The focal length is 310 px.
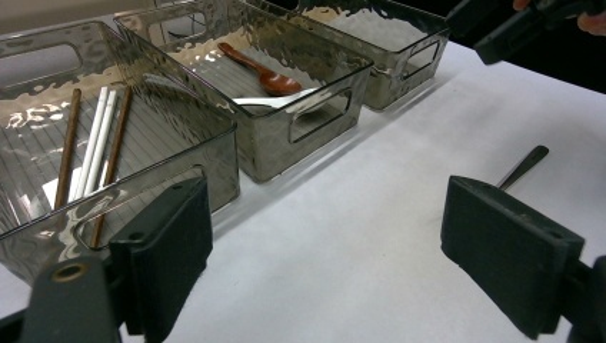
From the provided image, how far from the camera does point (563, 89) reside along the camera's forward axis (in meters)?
0.46

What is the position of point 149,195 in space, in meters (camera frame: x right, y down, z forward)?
(-0.133, 0.020, 0.267)

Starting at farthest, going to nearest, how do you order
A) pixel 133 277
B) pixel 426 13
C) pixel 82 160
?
pixel 426 13, pixel 82 160, pixel 133 277

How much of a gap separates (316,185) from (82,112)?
27.6 cm

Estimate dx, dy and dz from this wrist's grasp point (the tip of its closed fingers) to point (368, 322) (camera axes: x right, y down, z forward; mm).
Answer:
(34, 94, 95)

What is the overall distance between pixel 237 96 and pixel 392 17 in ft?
0.88

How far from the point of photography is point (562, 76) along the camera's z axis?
1.913 feet

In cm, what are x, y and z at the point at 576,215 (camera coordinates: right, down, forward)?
(25.6, 4.1, 28.8)

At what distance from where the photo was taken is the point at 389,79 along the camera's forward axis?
1.157 ft

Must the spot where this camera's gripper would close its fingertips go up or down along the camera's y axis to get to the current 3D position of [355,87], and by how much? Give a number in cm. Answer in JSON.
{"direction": "up", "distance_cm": 9.1}

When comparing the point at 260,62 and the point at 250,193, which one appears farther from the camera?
the point at 260,62

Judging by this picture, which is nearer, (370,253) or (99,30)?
(370,253)

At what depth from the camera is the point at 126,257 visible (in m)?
0.06

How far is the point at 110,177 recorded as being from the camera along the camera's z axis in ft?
0.91

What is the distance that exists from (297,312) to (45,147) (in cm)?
29.1

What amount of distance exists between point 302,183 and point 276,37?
0.22 metres

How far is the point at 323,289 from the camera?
0.22m

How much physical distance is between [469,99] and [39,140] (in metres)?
0.51

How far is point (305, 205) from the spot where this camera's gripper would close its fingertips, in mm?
163

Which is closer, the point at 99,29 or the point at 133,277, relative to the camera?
the point at 133,277

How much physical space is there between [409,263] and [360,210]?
0.06m

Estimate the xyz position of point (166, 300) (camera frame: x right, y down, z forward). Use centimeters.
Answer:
(-3.1, 2.9, 7.0)

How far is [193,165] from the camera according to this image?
21.2 centimetres

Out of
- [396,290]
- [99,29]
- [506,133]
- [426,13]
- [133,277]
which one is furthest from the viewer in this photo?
[426,13]

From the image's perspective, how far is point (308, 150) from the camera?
12.17 inches

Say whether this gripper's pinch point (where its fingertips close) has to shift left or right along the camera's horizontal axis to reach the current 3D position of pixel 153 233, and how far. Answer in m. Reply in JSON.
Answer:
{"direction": "left", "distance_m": 0.042}

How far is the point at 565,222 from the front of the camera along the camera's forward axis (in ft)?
0.92
